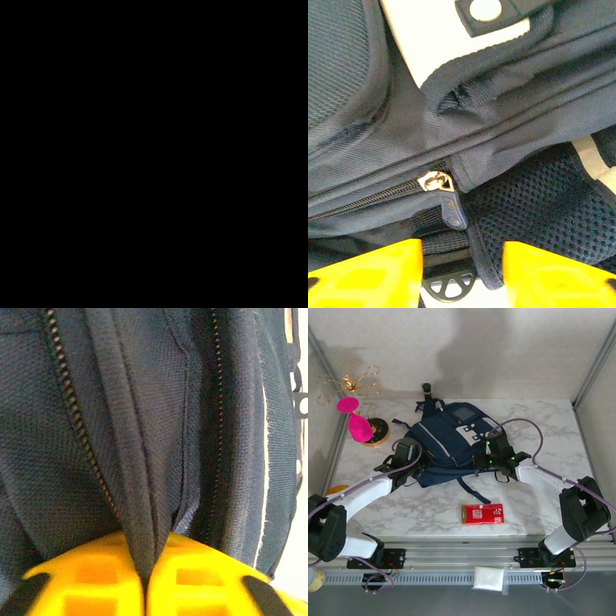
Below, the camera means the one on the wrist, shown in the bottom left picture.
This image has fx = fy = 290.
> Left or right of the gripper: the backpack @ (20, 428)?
left
